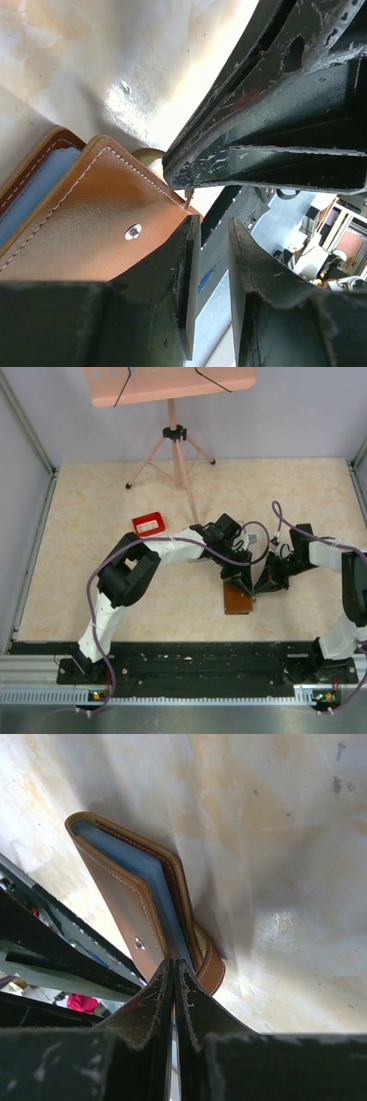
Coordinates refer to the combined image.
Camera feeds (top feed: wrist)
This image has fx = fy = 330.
The distance separating the blue card at (12, 221) from the fingertips is 7.8 centimeters.
Relative to my fingers, the card holder at (88, 221) is on my left.
